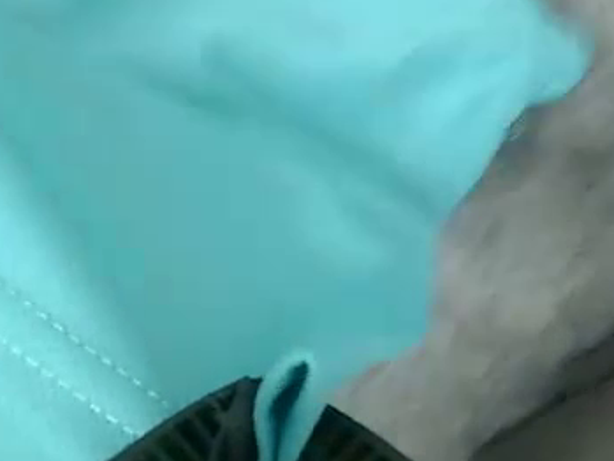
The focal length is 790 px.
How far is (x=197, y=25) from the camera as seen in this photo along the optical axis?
22.8cm

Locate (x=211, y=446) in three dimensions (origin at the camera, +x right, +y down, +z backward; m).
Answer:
(-0.014, 0.031, -0.112)

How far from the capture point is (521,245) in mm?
257

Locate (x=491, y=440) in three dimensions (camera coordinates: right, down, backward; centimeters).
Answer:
(6.4, 7.2, -26.8)

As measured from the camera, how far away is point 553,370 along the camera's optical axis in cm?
26.5

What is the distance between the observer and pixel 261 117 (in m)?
0.231

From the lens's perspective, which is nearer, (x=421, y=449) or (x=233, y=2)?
(x=233, y=2)

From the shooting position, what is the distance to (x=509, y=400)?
0.266 metres

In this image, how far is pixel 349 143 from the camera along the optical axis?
0.232 m

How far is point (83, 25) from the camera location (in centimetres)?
22.8

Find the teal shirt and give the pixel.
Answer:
[102,153]

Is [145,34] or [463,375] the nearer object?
[145,34]

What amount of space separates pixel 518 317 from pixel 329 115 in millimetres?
94

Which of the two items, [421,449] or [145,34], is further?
[421,449]

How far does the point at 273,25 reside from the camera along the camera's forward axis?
9.01 inches

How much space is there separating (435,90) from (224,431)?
0.142m

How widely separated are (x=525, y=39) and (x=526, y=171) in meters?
0.044
